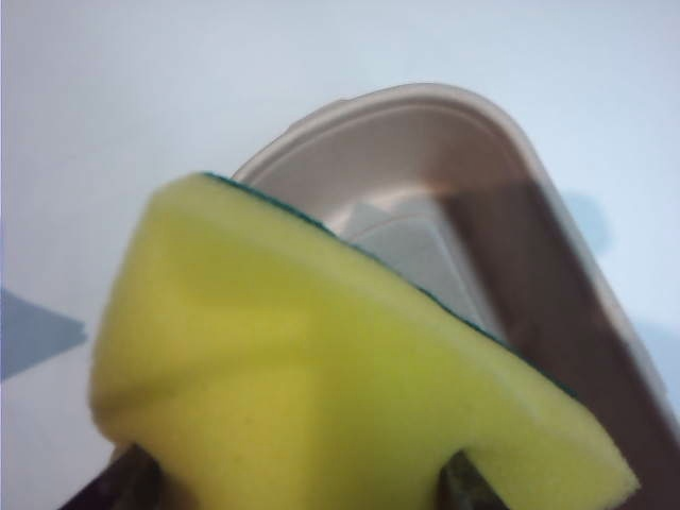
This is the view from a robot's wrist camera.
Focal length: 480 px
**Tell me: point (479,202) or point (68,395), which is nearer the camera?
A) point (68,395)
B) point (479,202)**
B) point (479,202)

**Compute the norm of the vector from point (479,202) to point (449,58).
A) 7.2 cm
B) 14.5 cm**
A) 7.2 cm

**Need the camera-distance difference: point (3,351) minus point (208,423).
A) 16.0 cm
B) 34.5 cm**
A) 16.0 cm

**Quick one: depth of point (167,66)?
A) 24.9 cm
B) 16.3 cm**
A) 24.9 cm

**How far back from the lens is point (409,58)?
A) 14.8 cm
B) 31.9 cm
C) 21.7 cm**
C) 21.7 cm

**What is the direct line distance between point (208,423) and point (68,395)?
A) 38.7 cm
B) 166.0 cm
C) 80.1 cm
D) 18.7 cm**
D) 18.7 cm

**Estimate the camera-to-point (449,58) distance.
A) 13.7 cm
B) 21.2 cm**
B) 21.2 cm

